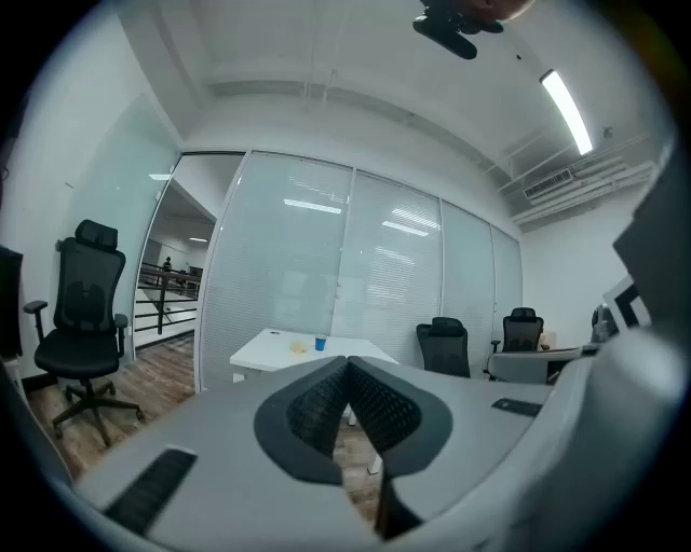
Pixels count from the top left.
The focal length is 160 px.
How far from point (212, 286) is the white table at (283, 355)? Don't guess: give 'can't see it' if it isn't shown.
Approx. 0.9 m.
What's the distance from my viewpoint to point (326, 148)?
Approx. 1.5 m.
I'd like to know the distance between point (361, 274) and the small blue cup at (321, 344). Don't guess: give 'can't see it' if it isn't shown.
Approx. 0.7 m.
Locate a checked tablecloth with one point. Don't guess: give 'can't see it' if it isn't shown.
can't see it
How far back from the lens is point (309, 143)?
Approx. 1.4 m.
